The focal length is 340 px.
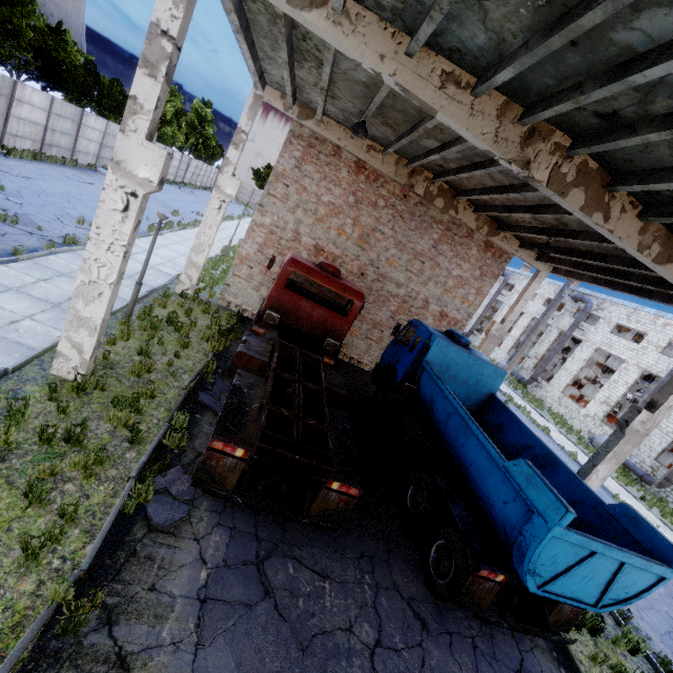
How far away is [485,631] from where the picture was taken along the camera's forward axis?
21.0ft

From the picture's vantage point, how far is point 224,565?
203 inches

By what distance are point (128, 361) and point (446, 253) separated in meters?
12.3

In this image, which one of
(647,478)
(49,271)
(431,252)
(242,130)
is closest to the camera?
(49,271)

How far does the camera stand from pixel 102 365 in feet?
25.1

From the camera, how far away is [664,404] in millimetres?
8484

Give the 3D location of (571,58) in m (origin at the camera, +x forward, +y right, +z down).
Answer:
(4.36, 3.04, -3.60)

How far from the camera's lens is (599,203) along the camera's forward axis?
654cm

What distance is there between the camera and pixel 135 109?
5.34m

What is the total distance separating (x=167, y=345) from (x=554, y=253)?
13.1m

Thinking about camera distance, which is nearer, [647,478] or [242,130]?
[242,130]

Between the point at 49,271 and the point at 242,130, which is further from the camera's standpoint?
the point at 242,130

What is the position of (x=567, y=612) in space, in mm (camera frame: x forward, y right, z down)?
(6383, 4378, 5236)

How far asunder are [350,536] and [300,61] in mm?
10926

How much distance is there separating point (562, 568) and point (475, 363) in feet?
19.5

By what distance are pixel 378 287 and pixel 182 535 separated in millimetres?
11637

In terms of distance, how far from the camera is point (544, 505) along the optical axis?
16.8 ft

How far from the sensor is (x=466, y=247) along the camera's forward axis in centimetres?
1445

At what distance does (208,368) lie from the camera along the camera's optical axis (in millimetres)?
9523

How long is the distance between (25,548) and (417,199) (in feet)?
47.0

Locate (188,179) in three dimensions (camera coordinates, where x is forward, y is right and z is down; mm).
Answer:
(47781, -20979, -22323)

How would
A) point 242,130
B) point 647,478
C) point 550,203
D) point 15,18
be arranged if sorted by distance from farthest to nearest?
point 647,478
point 15,18
point 242,130
point 550,203

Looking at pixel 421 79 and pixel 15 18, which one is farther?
pixel 15 18
